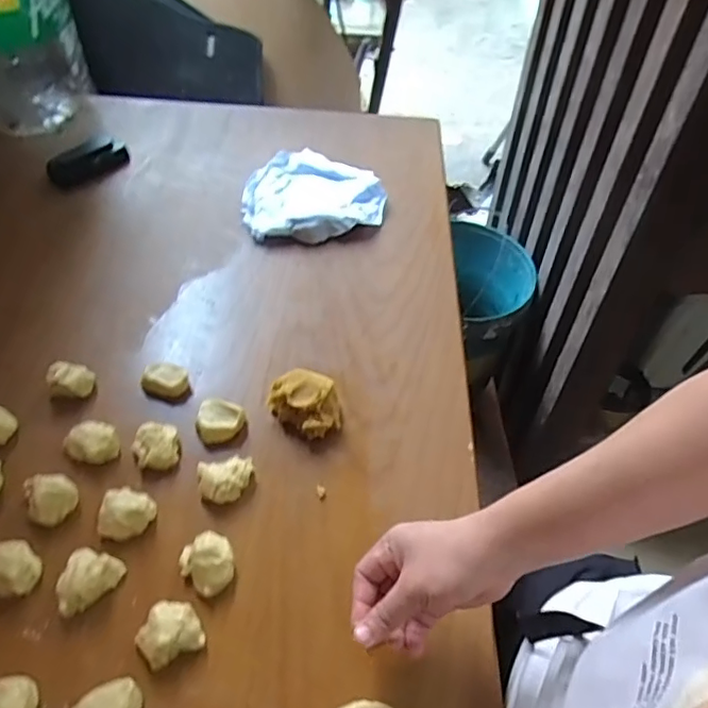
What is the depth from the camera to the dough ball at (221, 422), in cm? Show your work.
Edges: (195, 421), (246, 421)
Actual size across the line of sight: about 5.0 cm
Apparent size = 246 - 195 = 51 px
Focal length: about 600 px
Depth = focal length * actual size / apparent size = 600 * 5.0 / 51 = 58.8 cm
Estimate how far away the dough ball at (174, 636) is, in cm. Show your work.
Edges: (136, 647), (198, 617)
Actual size across the line of sight: about 5.6 cm
Apparent size = sqrt((198 - 136)^2 + (647 - 617)^2) = 69 px
Depth = focal length * actual size / apparent size = 600 * 5.6 / 69 = 48.7 cm
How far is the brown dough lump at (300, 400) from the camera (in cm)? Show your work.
Edges: (267, 404), (340, 404)
Actual size across the line of sight: about 7.4 cm
Apparent size = 340 - 267 = 73 px
Depth = focal length * actual size / apparent size = 600 * 7.4 / 73 = 60.8 cm
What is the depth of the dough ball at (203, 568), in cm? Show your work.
Edges: (183, 577), (226, 537)
Actual size across the line of sight: about 5.0 cm
Apparent size = sqrt((226 - 183)^2 + (577 - 537)^2) = 59 px
Depth = focal length * actual size / apparent size = 600 * 5.0 / 59 = 50.8 cm
